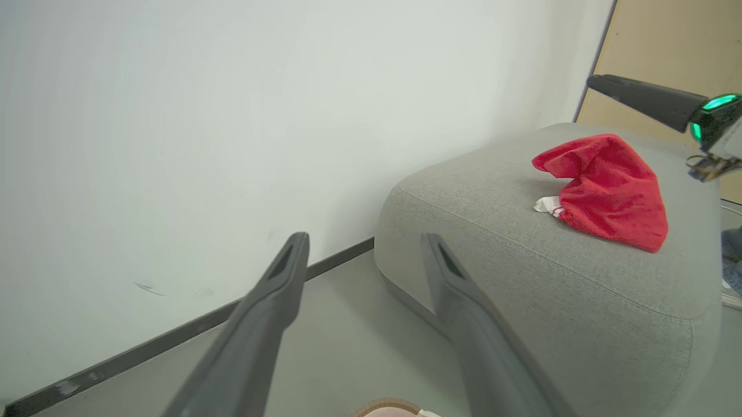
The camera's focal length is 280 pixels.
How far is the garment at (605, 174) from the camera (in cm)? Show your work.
True span ≈ 15.5 cm
Edges: (589, 234), (617, 136)
Span in pixels = sqrt((617 - 589)^2 + (234 - 136)^2) = 102 px
Distance = focal length * true span / span in pixels = 280 * 15.5 / 102 = 42.5 cm
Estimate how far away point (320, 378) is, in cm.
62.0
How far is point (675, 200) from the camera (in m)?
0.519
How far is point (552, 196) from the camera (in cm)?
52.1
